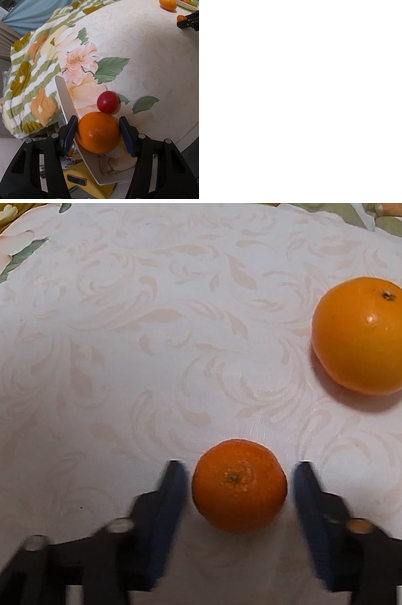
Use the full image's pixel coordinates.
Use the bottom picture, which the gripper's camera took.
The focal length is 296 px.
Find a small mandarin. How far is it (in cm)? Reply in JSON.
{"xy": [239, 492], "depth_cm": 9.6}
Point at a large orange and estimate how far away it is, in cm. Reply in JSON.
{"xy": [370, 335], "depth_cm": 10.8}
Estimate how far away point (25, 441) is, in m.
0.13
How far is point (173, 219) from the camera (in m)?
0.21
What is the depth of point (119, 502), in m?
0.12
